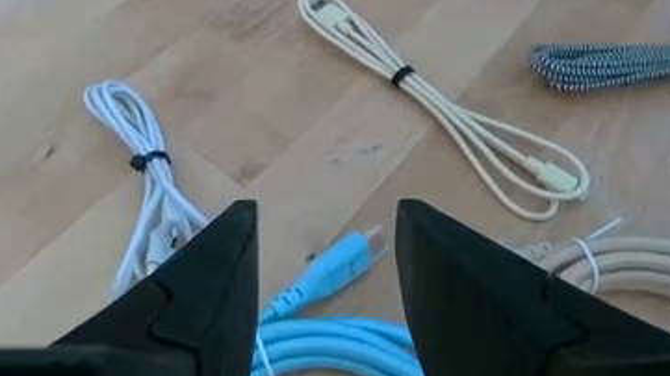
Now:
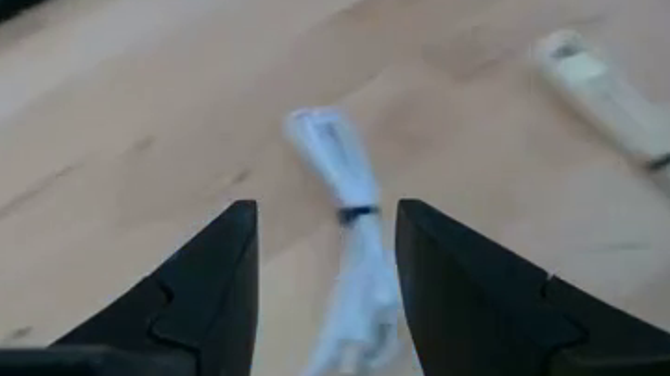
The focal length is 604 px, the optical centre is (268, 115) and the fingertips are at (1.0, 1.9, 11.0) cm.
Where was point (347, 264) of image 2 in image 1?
[145, 201]
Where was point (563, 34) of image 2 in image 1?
out of view
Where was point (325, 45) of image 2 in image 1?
[117, 27]
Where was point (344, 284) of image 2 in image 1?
[142, 215]
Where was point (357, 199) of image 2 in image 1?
[145, 149]
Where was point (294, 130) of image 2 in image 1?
[90, 103]
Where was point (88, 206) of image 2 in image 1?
out of view
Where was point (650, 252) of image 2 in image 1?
[389, 150]
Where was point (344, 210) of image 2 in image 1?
[134, 160]
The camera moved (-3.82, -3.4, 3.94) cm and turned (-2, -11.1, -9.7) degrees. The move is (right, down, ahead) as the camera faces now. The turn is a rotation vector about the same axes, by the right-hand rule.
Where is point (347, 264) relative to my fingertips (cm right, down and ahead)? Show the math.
In image 1: (145, 201)
Lens distortion: small
With the camera's turn undone = (145, 201) rotated by (2, 11.1, 9.7) degrees = (253, 166)
Disparity in y = 166 - 264 = -98 px
Pixels from centre = 166 - 115 = 51 px
Depth = (focal length * move down - pixels from centre * move ahead) / disparity = (604 * (-3.4) - 51 * 3.94) / (-98) = (-2053.6 - 200.94) / (-98) = -2254.54 / (-98) = 23.0 cm
Right of the camera = (x - centre x) * depth / focal length = (347 - 268) * 23.0 / 604 = 3.0 cm
Down from the camera = (y - centre y) * depth / focal length = (264 - 115) * 23.0 / 604 = 5.7 cm
From the fingertips = (right, down, depth) - fingertips = (3.0, 5.7, 23.0) - (1.0, 1.9, 11.0) = (2.0, 3.8, 12.0) cm
Between the fingers? no
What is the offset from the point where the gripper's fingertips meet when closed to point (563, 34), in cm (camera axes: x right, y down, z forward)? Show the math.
In image 1: out of view, so can't triangulate
Depth by eye ≈ 29.2 cm
Right of the camera ≈ 14.4 cm
Down from the camera ≈ -4.0 cm
From the fingertips = (right, down, depth) - fingertips = (14.4, -4.0, 29.2) - (1.0, 1.9, 11.0) = (13.4, -5.9, 18.2) cm
Between the fingers? no
